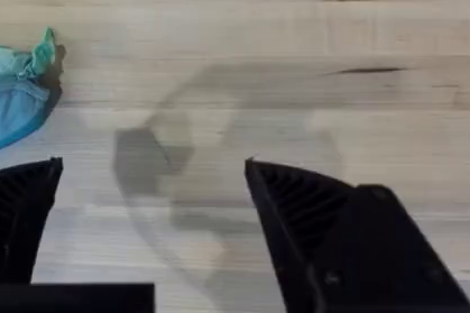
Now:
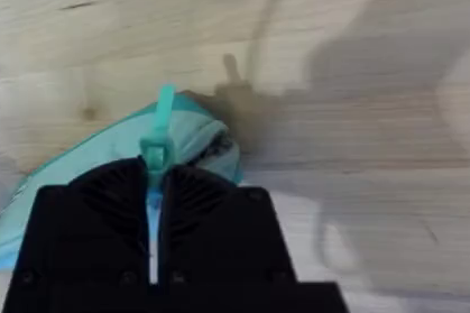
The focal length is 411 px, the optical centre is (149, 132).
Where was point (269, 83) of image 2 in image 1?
[72, 40]
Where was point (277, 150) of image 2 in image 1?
[72, 92]
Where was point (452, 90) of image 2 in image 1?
[181, 57]
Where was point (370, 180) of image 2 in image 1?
[132, 116]
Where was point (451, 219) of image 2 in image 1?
[179, 146]
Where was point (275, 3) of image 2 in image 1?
out of view
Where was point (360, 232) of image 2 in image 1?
[124, 157]
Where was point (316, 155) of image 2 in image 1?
[99, 97]
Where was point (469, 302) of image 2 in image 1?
[187, 207]
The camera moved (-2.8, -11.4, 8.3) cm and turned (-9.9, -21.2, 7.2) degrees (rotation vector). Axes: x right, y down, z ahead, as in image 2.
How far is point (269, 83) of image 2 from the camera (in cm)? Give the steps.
Match in image 1: (72, 40)
Lens distortion: small
Without the rotation = (72, 40) rotated by (9.9, 21.2, -7.2) degrees = (210, -37)
Parallax in y = -37 - 83 = -120 px
Pixels from centre = -37 - 132 = -169 px
Depth = (focal length * move down - pixels from centre * move ahead) / parallax = (411 * (-11.4) - (-169) * 8.3) / (-120) = (-4685.4 - (-1402.7)) / (-120) = -3282.7 / (-120) = 27.4 cm
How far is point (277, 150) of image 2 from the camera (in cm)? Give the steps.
Match in image 1: (72, 92)
Lens distortion: small
Without the rotation = (72, 92) rotated by (9.9, 21.2, -7.2) degrees = (217, 19)
Parallax in y = 19 - 150 = -131 px
Pixels from centre = 19 - 132 = -113 px
Depth = (focal length * move down - pixels from centre * move ahead) / parallax = (411 * (-11.4) - (-113) * 8.3) / (-131) = (-4685.4 - (-937.9)) / (-131) = -3747.5 / (-131) = 28.6 cm
